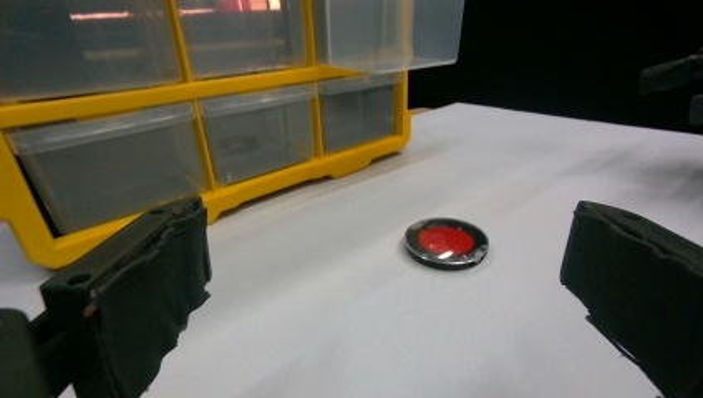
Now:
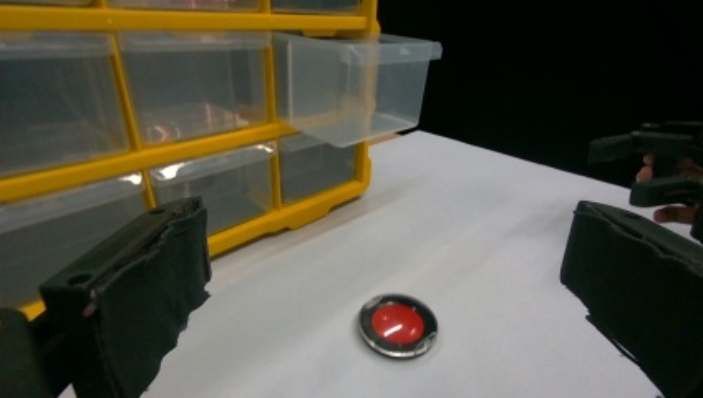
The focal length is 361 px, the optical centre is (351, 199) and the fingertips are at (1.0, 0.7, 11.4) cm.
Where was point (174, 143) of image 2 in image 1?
[220, 77]
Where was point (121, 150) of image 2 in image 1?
[174, 79]
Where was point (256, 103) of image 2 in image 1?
[296, 52]
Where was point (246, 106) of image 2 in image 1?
[286, 57]
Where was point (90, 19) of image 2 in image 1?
out of view
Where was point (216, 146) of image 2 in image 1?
[259, 84]
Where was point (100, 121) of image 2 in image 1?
[154, 51]
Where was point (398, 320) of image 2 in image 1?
[446, 237]
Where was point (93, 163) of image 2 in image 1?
[149, 89]
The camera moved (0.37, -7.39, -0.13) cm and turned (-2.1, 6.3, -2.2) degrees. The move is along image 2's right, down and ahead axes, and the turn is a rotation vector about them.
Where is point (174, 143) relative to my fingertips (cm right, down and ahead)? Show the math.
Same point in image 1: (220, 77)
Lens distortion: small
Without the rotation = (220, 77) rotated by (2.1, -6.3, 2.2) degrees = (176, 50)
Disparity in y = 50 - 143 = -93 px
Pixels from centre = 50 - 199 = -149 px
Depth = (focal length * move down - pixels from centre * move ahead) / disparity = (361 * (-7.39) - (-149) * (-0.13)) / (-93) = (-2667.79 - 19.37) / (-93) = -2687.16 / (-93) = 28.9 cm
Right of the camera = (x - centre x) * depth / focal length = (174 - 351) * 28.9 / 361 = -14.2 cm
Down from the camera = (y - centre y) * depth / focal length = (143 - 199) * 28.9 / 361 = -4.5 cm
From the fingertips = (right, down, depth) - fingertips = (-14.2, -4.5, 28.9) - (1.0, 0.7, 11.4) = (-15.2, -5.2, 17.5) cm
If I closed now, would that point be between the fingertips? no
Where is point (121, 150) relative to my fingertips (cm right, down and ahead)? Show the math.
Same point in image 1: (174, 79)
Lens distortion: small
Without the rotation = (174, 79) rotated by (2.1, -6.3, 2.2) degrees = (124, 48)
Disparity in y = 48 - 150 = -102 px
Pixels from centre = 48 - 199 = -151 px
Depth = (focal length * move down - pixels from centre * move ahead) / disparity = (361 * (-7.39) - (-151) * (-0.13)) / (-102) = (-2667.79 - 19.63) / (-102) = -2687.42 / (-102) = 26.3 cm
Right of the camera ~ -16.9 cm
Down from the camera ~ -3.6 cm
From the fingertips = (right, down, depth) - fingertips = (-16.9, -3.6, 26.3) - (1.0, 0.7, 11.4) = (-17.9, -4.3, 14.9) cm
If I closed now, would that point be between the fingertips? no
